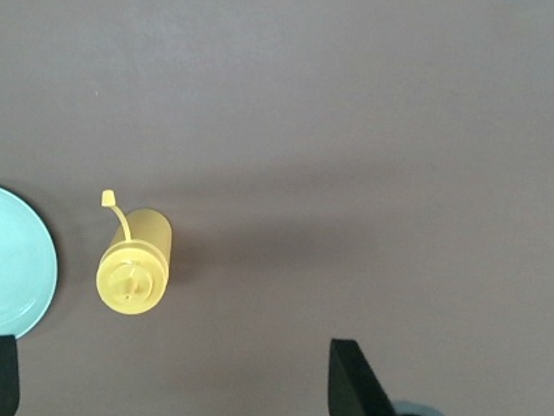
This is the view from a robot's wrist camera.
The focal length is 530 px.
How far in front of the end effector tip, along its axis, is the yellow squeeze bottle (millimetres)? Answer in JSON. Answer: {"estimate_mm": 290}
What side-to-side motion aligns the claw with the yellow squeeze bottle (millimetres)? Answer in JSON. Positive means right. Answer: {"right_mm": -54}
